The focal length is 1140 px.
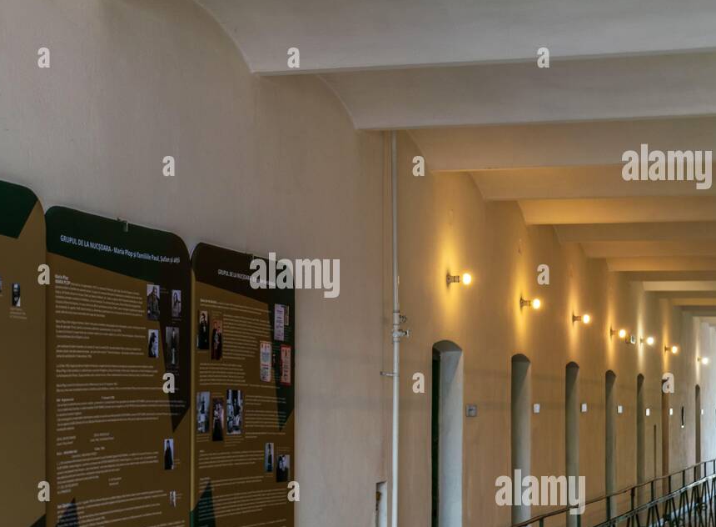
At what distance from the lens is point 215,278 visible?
4.51 m

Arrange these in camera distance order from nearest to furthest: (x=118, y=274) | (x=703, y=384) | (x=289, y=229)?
(x=118, y=274), (x=289, y=229), (x=703, y=384)

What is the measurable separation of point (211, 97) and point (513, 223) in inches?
218

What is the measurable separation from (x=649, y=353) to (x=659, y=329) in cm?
119

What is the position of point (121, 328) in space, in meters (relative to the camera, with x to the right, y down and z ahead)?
(-0.79, 0.22, 3.78)

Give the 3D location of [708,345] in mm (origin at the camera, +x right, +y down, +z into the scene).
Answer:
(7793, 1839, 25899)

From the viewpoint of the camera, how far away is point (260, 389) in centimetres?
491

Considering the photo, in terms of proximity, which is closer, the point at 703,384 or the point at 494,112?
the point at 494,112

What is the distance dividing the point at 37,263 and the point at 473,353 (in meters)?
5.52

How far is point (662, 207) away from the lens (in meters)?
9.96

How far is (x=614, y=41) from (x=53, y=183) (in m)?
2.36

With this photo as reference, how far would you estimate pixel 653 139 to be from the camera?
7.24 metres

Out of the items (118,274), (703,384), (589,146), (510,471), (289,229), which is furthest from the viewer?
(703,384)

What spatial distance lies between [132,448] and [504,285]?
237 inches

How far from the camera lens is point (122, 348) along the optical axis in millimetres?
3781

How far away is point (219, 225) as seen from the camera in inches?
183

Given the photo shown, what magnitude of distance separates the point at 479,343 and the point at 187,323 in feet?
15.3

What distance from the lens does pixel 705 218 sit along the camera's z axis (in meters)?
9.76

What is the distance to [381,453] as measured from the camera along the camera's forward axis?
255 inches

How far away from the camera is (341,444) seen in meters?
5.88

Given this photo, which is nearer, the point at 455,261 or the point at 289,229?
the point at 289,229

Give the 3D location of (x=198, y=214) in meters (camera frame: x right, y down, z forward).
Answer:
(-0.62, -0.19, 4.46)

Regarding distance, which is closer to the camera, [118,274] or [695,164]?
[118,274]
